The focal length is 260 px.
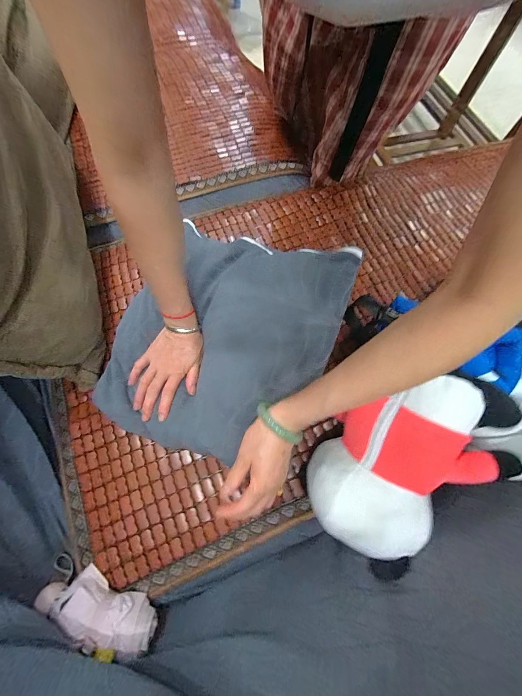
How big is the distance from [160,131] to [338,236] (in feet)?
1.427

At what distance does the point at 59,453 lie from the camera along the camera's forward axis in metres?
0.453

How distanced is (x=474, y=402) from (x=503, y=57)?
5.413 feet

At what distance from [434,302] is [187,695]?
46.6 cm

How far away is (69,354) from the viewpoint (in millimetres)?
421

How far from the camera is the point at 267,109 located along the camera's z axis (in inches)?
31.19

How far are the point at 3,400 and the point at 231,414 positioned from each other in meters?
0.399

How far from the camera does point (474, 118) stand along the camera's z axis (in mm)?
1133

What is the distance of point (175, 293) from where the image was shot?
0.379 meters

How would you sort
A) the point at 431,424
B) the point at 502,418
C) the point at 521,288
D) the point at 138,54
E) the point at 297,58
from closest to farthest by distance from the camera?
the point at 521,288
the point at 138,54
the point at 431,424
the point at 502,418
the point at 297,58

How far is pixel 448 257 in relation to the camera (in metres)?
0.571

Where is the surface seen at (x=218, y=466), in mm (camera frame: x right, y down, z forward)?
(-71, 197, 435)

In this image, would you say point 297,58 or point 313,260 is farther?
point 297,58

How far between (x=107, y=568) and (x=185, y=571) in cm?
11.9

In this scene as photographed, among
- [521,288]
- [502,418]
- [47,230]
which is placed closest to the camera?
[521,288]

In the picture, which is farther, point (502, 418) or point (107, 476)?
point (107, 476)

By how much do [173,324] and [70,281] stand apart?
0.611ft

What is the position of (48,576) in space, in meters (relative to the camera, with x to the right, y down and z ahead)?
(-0.315, 0.340, 0.389)

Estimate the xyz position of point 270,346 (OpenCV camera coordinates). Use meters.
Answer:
(0.014, -0.002, 0.386)

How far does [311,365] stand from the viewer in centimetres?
38.1

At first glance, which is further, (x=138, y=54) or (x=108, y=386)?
(x=108, y=386)

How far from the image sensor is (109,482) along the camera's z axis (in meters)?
0.433

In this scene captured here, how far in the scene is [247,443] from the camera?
0.316m
